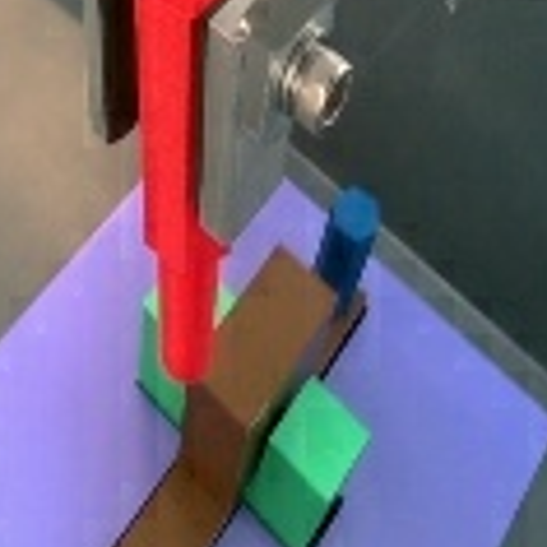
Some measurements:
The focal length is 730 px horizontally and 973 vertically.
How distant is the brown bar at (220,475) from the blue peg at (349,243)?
98 mm

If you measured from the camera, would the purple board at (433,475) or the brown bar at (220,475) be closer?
the brown bar

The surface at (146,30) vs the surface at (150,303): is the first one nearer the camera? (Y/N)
Y

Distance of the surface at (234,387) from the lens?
275 mm

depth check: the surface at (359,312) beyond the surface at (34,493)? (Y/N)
Y

